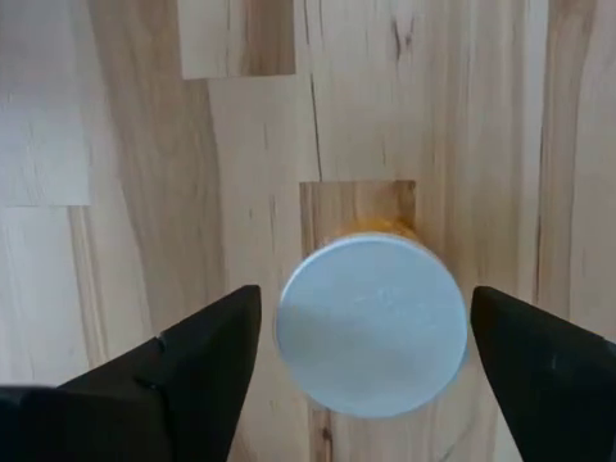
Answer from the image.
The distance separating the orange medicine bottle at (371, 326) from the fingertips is 0.4 in.
